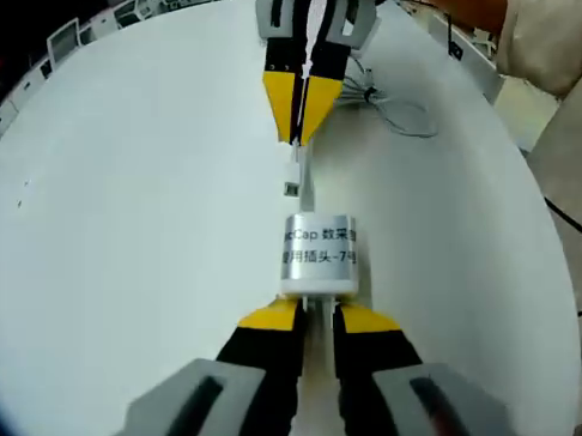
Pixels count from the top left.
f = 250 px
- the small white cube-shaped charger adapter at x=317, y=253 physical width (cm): 3.2
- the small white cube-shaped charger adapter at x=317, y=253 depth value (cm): 10.6
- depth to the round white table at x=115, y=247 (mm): 143
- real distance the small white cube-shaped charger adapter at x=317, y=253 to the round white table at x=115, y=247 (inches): 6.1
